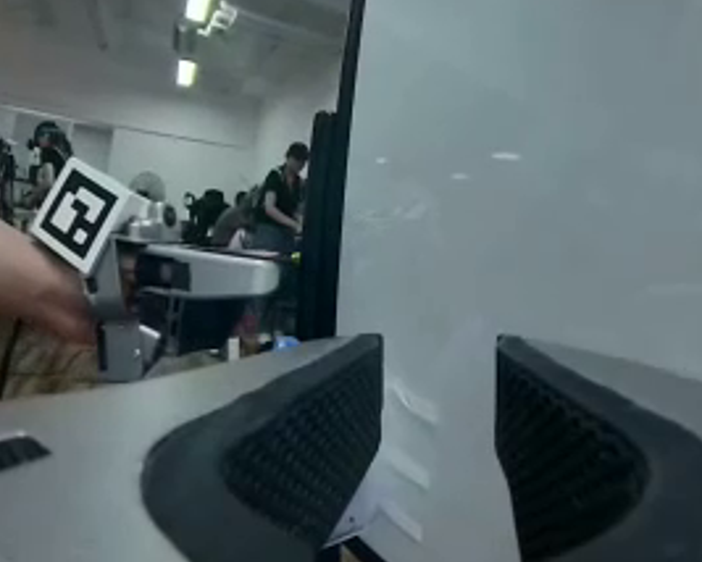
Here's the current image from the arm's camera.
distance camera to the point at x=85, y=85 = 525.5cm.
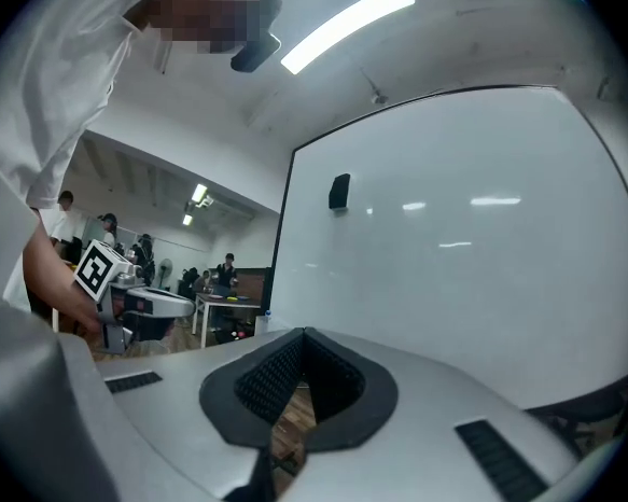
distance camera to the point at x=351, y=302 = 39.9cm.
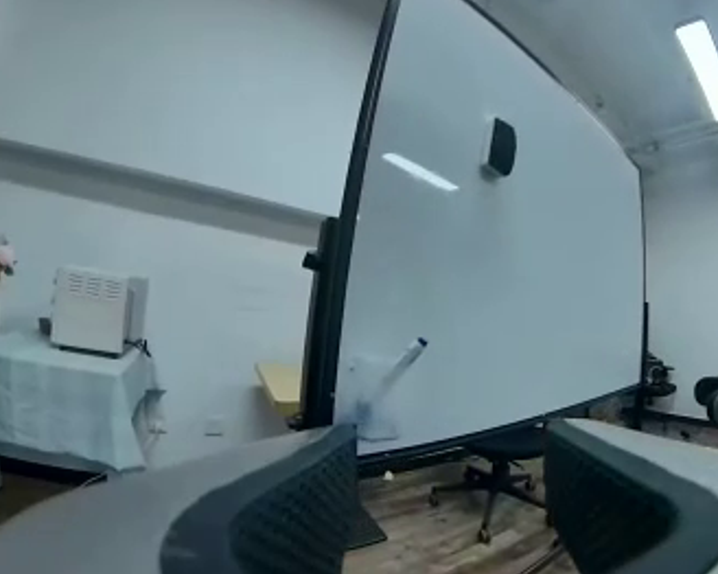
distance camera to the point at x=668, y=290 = 271.5cm.
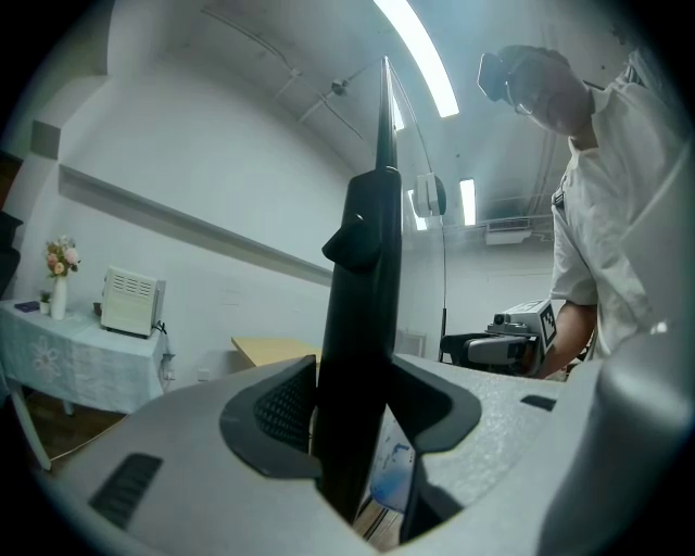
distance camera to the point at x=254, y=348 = 101.0cm.
